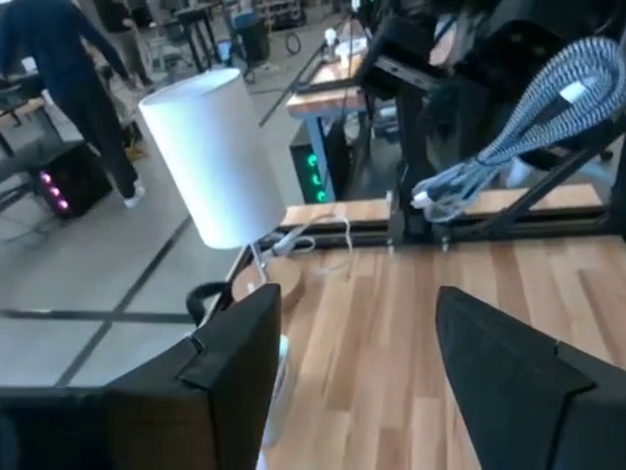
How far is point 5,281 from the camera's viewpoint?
2909 mm

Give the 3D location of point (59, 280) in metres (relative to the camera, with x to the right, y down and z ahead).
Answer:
(-1.654, 0.295, 2.776)

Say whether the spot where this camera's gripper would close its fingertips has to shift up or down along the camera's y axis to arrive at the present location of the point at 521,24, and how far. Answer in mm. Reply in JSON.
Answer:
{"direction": "up", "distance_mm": 158}

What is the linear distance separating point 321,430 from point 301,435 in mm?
28

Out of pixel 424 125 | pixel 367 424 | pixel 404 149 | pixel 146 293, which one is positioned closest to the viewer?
pixel 424 125

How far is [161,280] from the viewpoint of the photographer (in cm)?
251.6

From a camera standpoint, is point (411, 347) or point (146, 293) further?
point (146, 293)

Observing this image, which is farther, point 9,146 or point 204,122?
point 9,146

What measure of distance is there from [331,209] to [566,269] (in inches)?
20.78

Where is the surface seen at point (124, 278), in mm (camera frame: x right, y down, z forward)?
(-1158, 270, 2618)

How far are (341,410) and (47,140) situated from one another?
3.91 m

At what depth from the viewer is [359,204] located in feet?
3.38

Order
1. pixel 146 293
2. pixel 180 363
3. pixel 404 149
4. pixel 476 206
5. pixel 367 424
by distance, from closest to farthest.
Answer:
pixel 180 363 < pixel 367 424 < pixel 404 149 < pixel 476 206 < pixel 146 293

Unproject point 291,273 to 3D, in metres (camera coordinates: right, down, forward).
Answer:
(-0.042, 0.076, 0.834)

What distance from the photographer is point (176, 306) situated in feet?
7.46

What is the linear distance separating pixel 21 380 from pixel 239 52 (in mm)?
4570

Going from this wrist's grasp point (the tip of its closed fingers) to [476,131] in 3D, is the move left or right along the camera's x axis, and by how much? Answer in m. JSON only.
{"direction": "right", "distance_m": 0.103}

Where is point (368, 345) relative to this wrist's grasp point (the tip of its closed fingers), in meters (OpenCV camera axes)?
(0.078, 0.160, 0.576)

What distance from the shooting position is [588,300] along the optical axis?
0.65 metres

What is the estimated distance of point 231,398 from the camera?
67mm

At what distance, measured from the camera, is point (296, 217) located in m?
1.06

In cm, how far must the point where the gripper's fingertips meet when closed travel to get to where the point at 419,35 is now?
24.7

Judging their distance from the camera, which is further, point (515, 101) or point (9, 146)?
point (9, 146)

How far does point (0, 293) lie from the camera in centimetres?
279.7

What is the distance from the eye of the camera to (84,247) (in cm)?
307.9

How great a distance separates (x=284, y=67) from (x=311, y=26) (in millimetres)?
775

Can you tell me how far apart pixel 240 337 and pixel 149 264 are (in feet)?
9.27
